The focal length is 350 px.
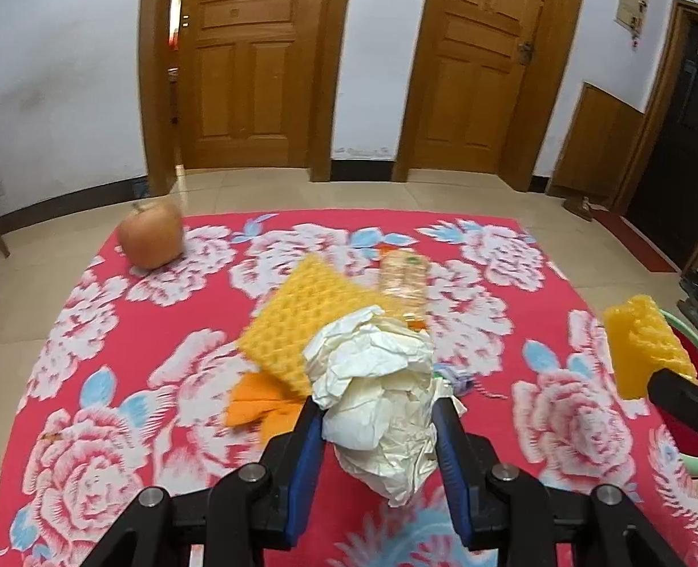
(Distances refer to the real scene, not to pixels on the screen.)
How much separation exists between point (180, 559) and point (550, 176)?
2.62 metres

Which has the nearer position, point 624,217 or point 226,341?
point 226,341

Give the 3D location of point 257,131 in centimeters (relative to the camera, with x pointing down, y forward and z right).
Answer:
(-86.6, 182.2, -53.3)

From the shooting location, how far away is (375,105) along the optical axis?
1.63m

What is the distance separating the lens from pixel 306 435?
9.2 centimetres

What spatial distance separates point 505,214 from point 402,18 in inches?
46.94

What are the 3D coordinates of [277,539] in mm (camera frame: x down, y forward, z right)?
(54, 60, -17)

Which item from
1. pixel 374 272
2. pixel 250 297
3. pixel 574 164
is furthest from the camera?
pixel 574 164

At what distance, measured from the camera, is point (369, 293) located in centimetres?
21.6

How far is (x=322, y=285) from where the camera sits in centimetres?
21.1

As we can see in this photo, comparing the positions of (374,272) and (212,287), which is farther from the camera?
(374,272)

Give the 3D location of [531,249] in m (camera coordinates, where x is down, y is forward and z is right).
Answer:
(-0.048, 0.404, 0.231)

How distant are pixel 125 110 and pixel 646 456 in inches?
80.30

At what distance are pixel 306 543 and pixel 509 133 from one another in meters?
2.52

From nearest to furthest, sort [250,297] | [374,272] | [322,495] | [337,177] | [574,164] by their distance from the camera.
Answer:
[322,495]
[250,297]
[374,272]
[337,177]
[574,164]

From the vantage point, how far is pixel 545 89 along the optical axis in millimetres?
1694

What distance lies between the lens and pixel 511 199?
6.476ft

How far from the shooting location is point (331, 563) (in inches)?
5.44

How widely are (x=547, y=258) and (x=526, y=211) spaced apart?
1.71 meters

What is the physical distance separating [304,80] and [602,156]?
6.860 ft

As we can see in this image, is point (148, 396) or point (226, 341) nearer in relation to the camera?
point (148, 396)

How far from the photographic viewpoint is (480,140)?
2.10 metres

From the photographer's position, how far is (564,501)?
2.27 inches
